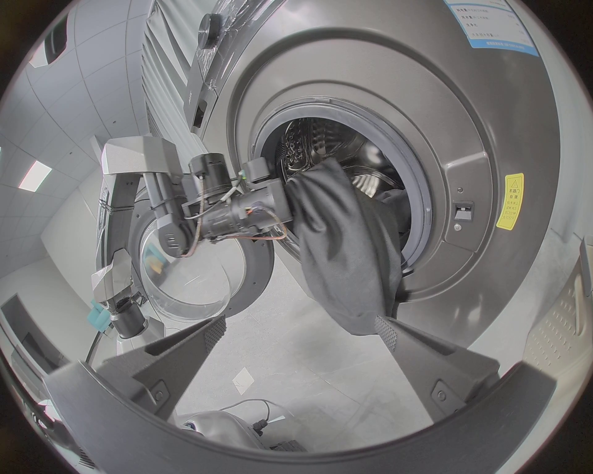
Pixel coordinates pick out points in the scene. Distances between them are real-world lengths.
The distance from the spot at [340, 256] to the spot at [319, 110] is 17.2 cm.
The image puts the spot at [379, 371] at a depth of 34.8 cm.
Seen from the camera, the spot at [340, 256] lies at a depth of 20.1 cm.
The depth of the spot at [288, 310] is 70.9 cm.
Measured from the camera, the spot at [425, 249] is 16.8 cm away.
